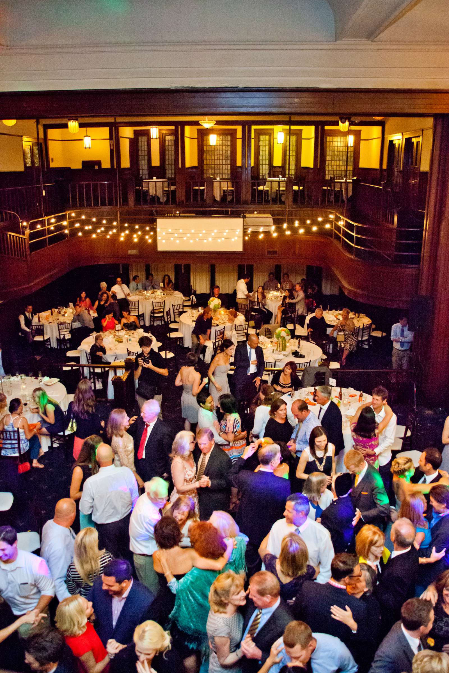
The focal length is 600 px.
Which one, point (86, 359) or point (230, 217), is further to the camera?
point (230, 217)

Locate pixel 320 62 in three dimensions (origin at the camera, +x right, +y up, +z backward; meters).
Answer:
(1.29, 3.70, -8.17)

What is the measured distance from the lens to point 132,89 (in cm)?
838

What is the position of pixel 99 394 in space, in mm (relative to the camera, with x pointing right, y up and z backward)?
(-1999, -934, -9648)

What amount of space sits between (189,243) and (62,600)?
11.7 metres

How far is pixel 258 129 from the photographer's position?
18.3 m

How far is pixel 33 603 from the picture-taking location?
4066mm

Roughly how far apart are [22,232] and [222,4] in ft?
23.8

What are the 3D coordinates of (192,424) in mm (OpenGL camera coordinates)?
(-388, -1069, -7371)

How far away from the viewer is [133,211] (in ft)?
53.2

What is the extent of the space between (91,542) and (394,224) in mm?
9793

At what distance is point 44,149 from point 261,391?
14226 millimetres

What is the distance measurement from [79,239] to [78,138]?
18.4 ft

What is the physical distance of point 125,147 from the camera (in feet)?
61.4

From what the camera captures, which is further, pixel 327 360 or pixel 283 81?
pixel 327 360

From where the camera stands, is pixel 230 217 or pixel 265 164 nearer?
pixel 230 217

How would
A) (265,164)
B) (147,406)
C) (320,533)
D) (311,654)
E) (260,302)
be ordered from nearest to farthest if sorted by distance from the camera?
(311,654) < (320,533) < (147,406) < (260,302) < (265,164)

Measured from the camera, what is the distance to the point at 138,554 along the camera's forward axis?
445cm

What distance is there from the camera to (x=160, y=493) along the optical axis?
4.38m

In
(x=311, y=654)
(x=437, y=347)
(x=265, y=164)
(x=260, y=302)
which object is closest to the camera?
(x=311, y=654)

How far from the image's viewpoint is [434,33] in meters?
7.74

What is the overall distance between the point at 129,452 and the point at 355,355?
756 centimetres

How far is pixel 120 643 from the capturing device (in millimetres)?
3576
